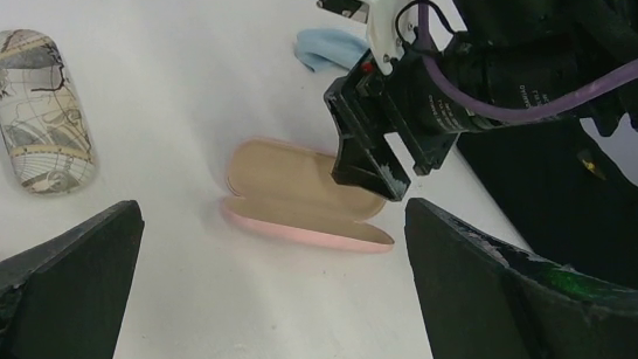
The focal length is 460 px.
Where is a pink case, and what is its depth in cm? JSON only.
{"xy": [288, 197], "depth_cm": 44.3}
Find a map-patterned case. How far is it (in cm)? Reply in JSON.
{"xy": [43, 128], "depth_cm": 36.0}
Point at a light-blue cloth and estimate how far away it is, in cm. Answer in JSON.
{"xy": [321, 48], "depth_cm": 53.7}
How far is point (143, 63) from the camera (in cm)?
46.0
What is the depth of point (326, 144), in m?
0.488
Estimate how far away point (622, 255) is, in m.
0.522
